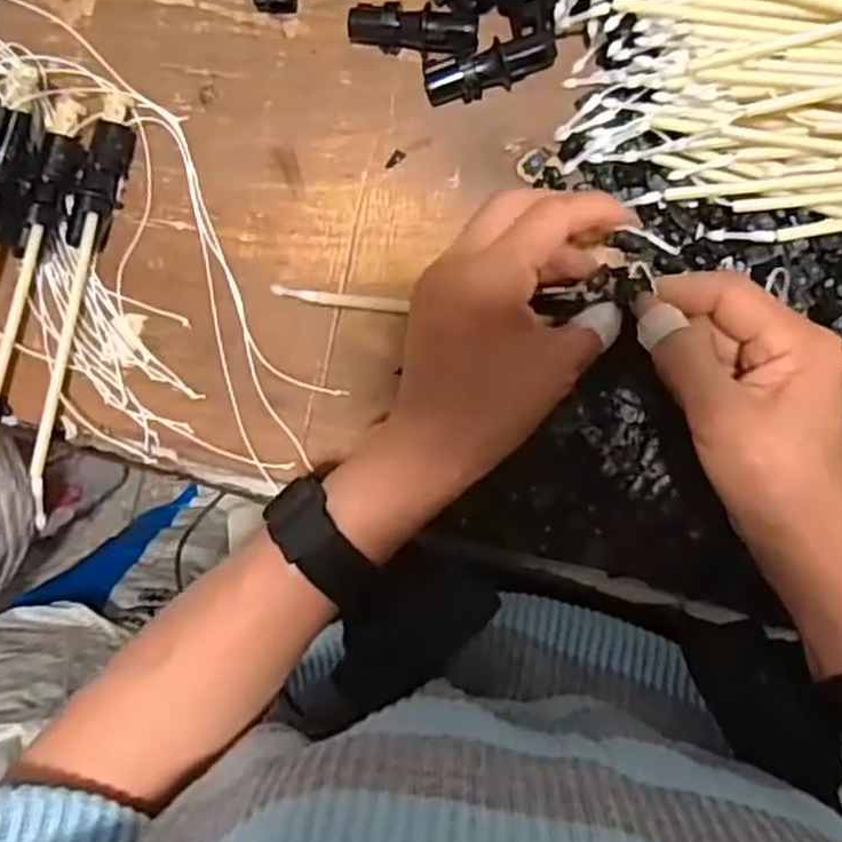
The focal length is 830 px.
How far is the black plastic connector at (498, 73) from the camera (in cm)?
42.2
